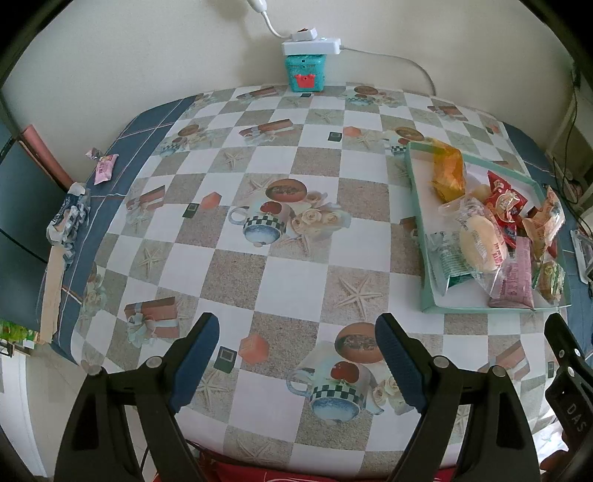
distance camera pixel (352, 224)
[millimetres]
254 mm.
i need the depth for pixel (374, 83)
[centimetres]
40.1 cm.
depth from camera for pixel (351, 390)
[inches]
7.1 in.
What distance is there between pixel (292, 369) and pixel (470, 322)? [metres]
0.197 m.
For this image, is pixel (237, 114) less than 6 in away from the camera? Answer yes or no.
No.
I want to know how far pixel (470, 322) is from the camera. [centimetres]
18.8 cm.
